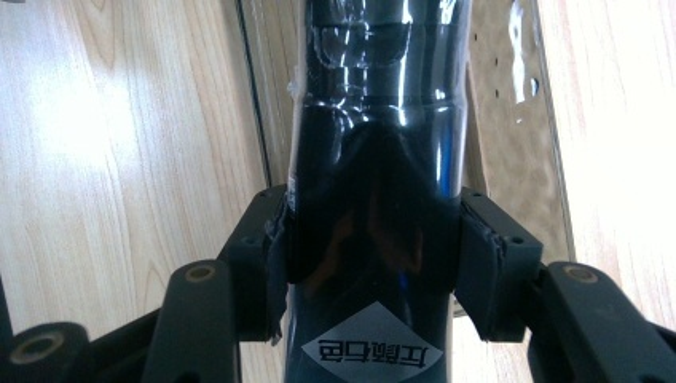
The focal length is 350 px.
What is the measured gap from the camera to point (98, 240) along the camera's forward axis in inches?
9.43

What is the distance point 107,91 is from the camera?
0.237 meters

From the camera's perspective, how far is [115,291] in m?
0.241

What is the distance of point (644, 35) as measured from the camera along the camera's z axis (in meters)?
0.262

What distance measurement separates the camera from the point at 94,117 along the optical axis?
23.7 cm

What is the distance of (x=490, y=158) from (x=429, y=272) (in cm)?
19.0

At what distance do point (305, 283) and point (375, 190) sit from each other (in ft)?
0.096

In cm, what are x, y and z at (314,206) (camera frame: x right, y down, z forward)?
(-0.5, 0.4, 8.2)

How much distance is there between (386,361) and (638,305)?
11.56 inches

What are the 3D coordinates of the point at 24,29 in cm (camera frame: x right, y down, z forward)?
(-21.1, -10.9, 23.3)

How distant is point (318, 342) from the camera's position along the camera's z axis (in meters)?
0.085

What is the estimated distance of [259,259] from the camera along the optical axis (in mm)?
70

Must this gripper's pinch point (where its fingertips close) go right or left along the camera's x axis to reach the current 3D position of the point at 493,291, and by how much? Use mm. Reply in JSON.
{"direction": "right", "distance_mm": 24}

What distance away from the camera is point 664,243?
10.55 inches

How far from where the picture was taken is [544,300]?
0.067 meters

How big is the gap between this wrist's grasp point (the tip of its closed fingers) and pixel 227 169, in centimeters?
15.9

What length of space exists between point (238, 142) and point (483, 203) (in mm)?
191

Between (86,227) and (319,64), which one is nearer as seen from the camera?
(319,64)

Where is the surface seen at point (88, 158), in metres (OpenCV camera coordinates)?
(-0.172, -0.022, 0.238)

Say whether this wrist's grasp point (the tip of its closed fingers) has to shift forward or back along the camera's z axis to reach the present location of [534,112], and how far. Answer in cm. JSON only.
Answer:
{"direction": "forward", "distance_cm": 8.4}

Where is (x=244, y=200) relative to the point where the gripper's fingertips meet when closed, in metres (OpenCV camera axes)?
(-0.074, 0.000, 0.133)

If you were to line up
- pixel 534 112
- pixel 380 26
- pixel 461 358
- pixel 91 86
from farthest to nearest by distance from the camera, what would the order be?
pixel 461 358 > pixel 91 86 > pixel 534 112 > pixel 380 26

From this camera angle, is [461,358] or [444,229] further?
[461,358]

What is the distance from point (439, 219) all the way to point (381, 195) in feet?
0.050

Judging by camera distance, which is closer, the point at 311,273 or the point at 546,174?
the point at 311,273

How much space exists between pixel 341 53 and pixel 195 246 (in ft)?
0.685

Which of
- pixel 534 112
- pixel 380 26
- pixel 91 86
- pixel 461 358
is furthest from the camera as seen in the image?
pixel 461 358
